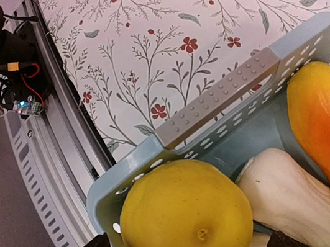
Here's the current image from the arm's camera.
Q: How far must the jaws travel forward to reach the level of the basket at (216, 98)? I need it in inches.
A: 1.7 inches or so.
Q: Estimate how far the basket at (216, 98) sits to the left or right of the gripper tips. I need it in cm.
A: Around 1.4 centimeters to the right.
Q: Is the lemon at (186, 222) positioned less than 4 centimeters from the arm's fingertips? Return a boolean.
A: true
